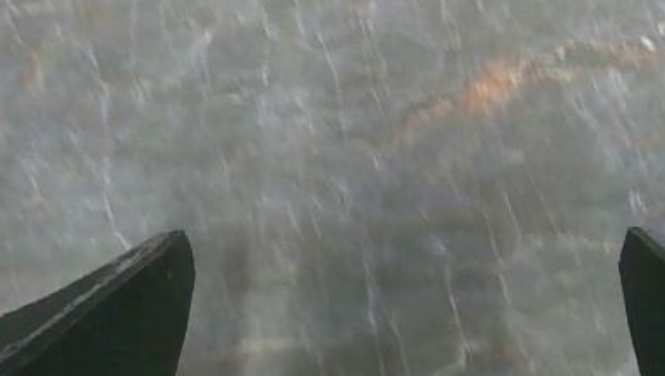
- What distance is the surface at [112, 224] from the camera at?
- The depth is 19.9 cm.
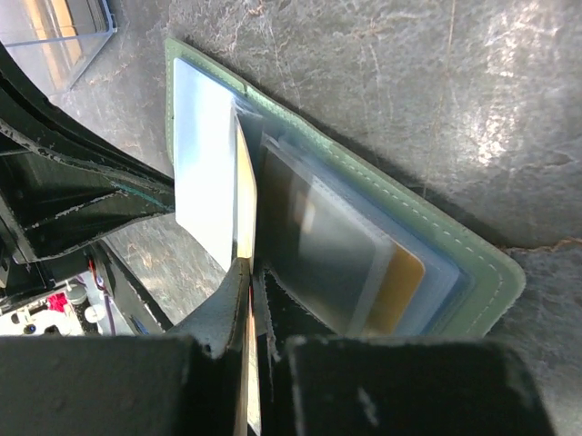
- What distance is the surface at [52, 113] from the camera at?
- The depth is 17.1 cm.
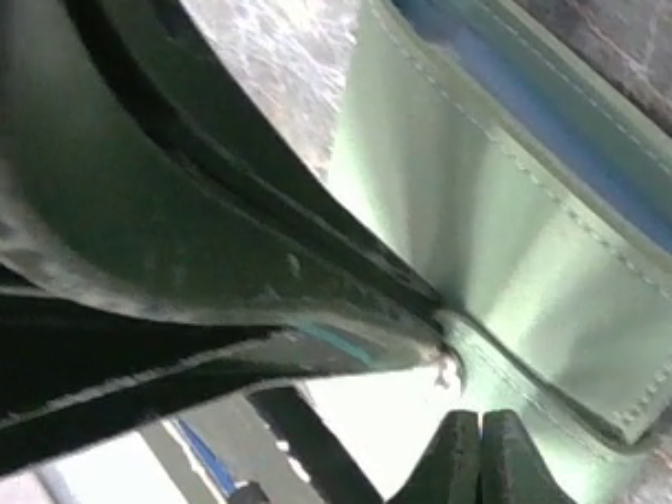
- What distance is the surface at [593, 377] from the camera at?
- The depth is 13.8 cm.
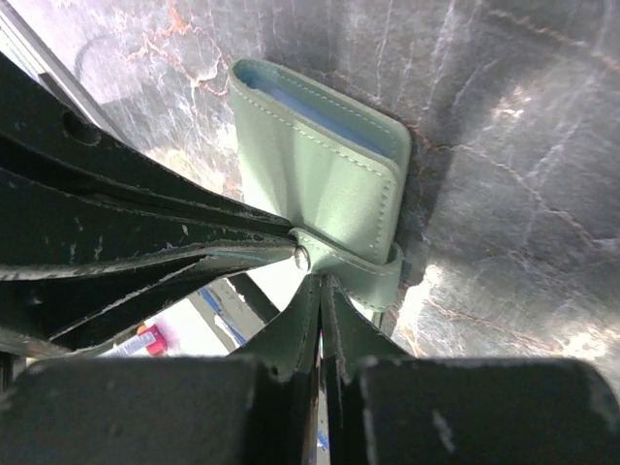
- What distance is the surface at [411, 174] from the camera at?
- The depth is 12.0 cm.
